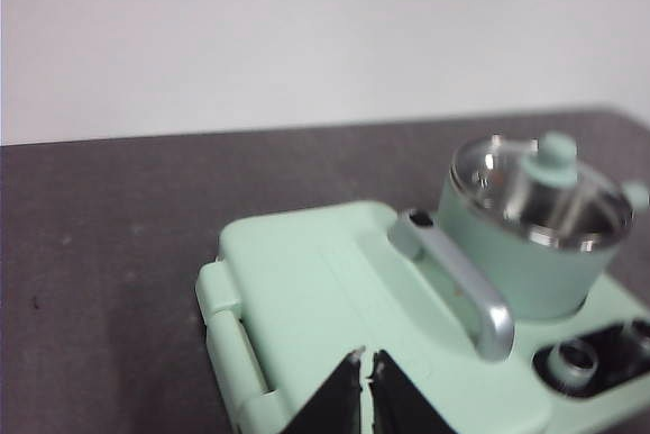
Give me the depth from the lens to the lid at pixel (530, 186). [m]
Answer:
0.434
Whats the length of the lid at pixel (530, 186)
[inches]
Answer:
6.3
